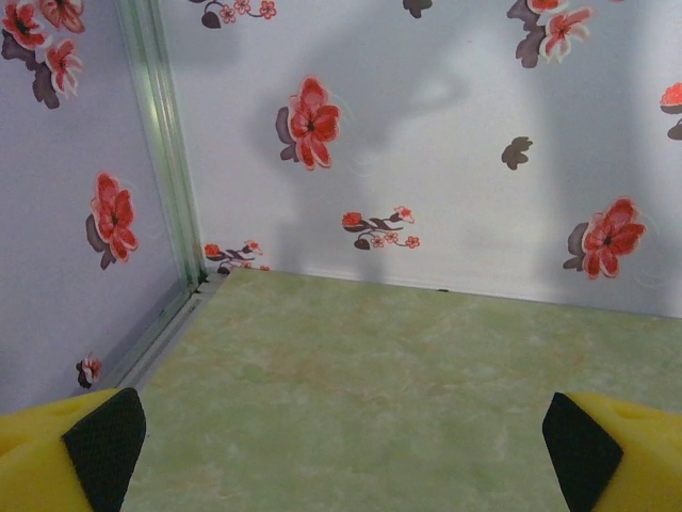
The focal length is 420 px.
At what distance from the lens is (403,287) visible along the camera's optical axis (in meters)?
0.648

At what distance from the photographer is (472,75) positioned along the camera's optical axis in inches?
19.25

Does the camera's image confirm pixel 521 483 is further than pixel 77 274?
No

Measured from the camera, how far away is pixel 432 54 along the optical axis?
1.595 ft

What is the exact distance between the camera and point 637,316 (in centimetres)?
59.1

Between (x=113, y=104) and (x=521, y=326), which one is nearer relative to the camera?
(x=113, y=104)

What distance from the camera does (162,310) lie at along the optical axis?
643 millimetres

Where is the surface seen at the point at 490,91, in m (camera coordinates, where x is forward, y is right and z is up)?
(0.494, 0.177, 0.195)

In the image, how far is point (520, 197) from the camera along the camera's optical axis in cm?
54.9

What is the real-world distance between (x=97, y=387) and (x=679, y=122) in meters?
0.764

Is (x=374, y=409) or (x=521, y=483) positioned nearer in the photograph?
(x=521, y=483)

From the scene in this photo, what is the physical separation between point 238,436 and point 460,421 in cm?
23.2

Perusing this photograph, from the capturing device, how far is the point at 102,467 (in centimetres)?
7.9

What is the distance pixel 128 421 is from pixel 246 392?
0.407 meters

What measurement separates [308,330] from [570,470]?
490mm

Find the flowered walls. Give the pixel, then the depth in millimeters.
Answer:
(426, 128), 529 millimeters

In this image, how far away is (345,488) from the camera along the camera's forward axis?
379 millimetres

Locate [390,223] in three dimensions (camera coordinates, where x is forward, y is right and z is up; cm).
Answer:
(60.4, 7.1, 4.6)
